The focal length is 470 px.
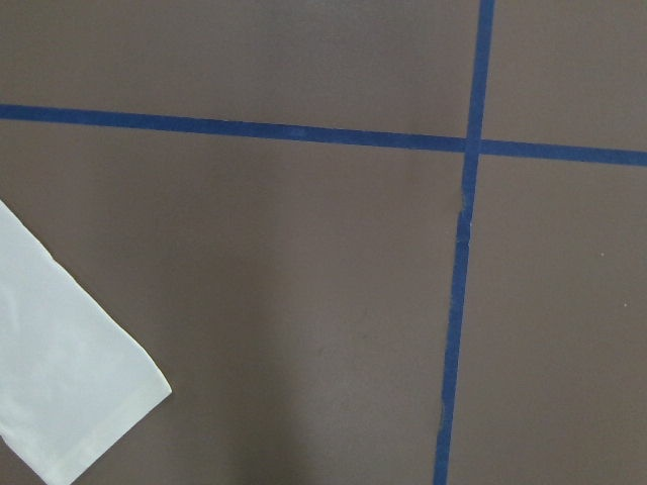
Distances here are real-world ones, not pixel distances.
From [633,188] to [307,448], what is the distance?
0.295 m

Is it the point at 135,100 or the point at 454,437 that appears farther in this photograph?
the point at 454,437

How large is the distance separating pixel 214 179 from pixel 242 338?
11.4 cm

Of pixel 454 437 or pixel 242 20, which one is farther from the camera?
pixel 454 437

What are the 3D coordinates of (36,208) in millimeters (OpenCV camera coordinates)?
(-199, -22, 322)

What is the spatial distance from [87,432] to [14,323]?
0.093 m

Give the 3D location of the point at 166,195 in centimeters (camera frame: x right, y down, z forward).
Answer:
(-10.9, -3.1, 32.2)

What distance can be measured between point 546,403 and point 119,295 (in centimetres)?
31.4

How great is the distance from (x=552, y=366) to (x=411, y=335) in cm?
10.4

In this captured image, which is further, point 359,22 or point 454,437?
point 454,437

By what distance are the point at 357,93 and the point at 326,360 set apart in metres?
0.187

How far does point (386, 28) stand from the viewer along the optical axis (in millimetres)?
316

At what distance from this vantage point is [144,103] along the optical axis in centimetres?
31.8

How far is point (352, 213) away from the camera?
0.325 m

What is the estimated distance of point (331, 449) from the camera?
337mm

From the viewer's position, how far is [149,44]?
31.5 cm

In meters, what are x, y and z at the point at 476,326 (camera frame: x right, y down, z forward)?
(0.108, 0.061, 0.332)

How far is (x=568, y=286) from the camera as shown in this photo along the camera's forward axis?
0.331 metres

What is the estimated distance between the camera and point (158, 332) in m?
0.330

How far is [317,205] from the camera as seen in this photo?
32.4cm

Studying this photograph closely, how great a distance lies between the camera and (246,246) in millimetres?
326
